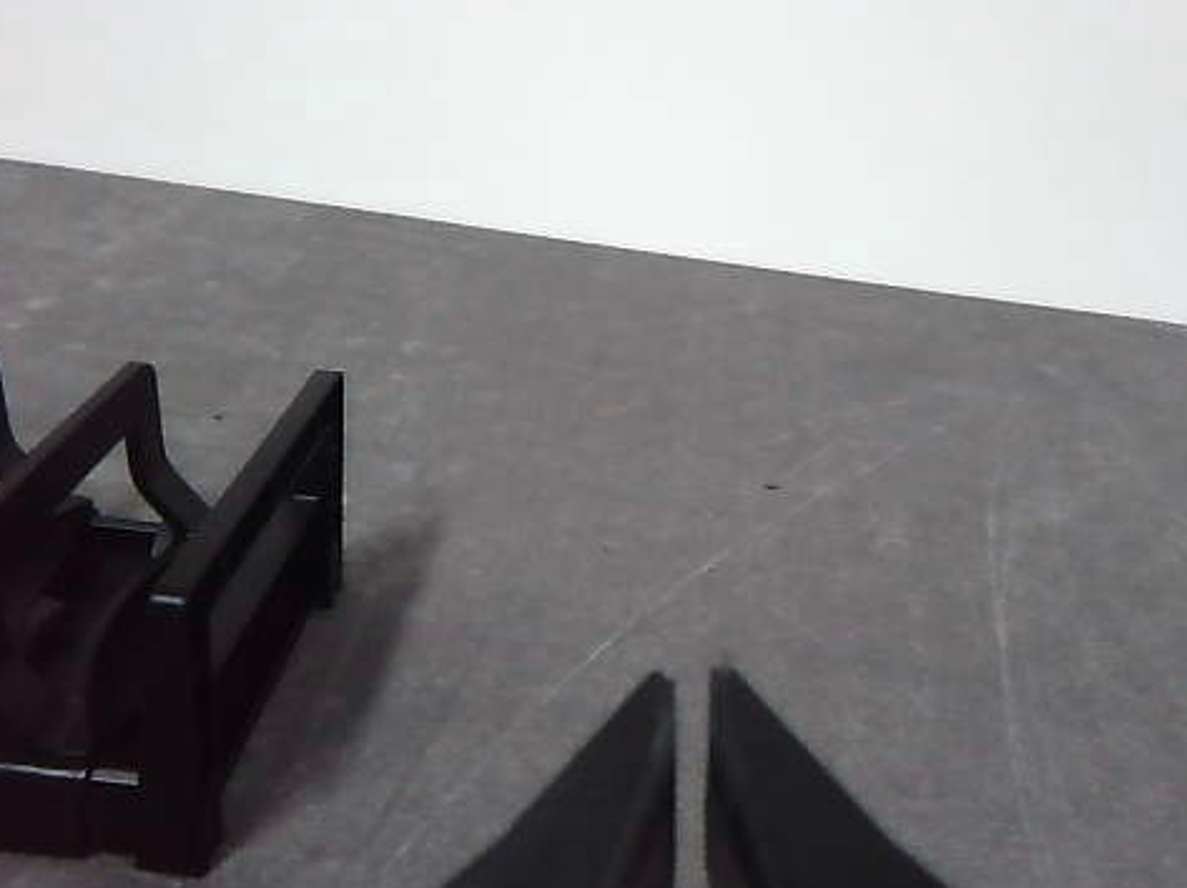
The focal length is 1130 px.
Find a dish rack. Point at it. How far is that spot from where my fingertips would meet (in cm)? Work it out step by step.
Where the fingertips would meet: at (696, 709), depth ≈ 12.3 cm
Dish rack: at (191, 618), depth ≈ 23.5 cm
Ahead = object depth - fingertip depth = 23.5 - 12.3 = 11.2 cm
Right of the fingertips ≈ -10.4 cm
Down from the fingertips ≈ 0.8 cm
Straight-line distance = √(ahead² + right² + down²) = √(11.2² + (-10.4)² + 0.8²) = 15.3 cm
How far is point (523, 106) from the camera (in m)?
0.694
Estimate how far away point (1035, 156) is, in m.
0.703
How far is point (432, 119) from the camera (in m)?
0.699
